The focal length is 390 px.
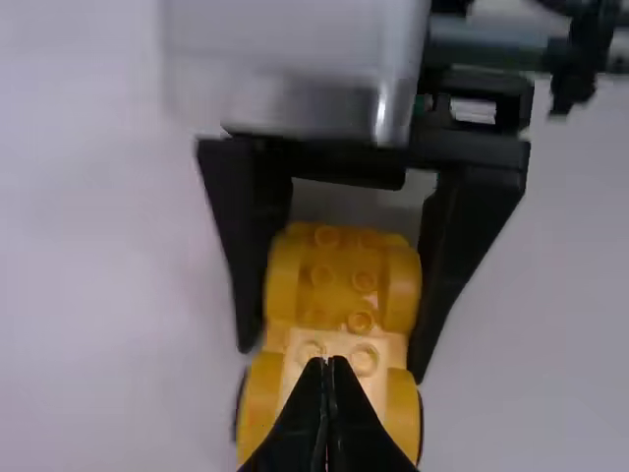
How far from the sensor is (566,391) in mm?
155

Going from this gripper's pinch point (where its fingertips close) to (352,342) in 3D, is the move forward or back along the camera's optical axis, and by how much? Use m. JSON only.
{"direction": "forward", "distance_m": 0.042}

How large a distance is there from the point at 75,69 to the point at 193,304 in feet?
0.549

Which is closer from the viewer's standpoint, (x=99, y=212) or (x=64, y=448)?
(x=64, y=448)

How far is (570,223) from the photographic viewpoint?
0.192 meters

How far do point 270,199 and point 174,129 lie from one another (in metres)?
0.097

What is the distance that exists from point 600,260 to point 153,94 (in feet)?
0.822

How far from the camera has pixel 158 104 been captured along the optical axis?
214 millimetres

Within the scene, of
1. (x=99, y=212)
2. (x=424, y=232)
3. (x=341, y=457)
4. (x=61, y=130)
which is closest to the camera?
(x=341, y=457)

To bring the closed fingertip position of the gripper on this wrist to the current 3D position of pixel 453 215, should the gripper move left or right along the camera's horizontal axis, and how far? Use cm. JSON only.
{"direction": "right", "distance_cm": 3.8}

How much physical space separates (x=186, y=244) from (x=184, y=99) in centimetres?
12.3

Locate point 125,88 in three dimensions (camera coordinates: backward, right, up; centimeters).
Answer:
(-21.8, -11.4, 8.7)

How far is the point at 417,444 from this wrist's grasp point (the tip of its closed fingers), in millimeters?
46

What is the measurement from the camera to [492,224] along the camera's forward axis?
0.113 metres

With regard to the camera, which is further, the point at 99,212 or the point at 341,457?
the point at 99,212

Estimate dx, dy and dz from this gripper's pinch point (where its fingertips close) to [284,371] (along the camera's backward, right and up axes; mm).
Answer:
(-30, -13, -8)

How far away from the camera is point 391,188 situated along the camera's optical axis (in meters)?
0.166

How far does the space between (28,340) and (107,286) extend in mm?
34

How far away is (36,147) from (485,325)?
23.6 centimetres

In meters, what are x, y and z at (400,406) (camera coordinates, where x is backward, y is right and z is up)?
(-0.120, 0.024, -0.052)

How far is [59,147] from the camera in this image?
0.197m

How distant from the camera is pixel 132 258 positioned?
0.171m

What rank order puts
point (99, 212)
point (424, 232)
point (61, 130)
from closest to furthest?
point (424, 232), point (99, 212), point (61, 130)

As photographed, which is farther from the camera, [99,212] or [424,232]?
[99,212]

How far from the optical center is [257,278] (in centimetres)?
13.9

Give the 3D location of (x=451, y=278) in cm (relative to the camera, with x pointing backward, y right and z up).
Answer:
(-12.2, 4.1, -1.2)

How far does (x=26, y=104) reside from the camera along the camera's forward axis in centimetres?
20.9
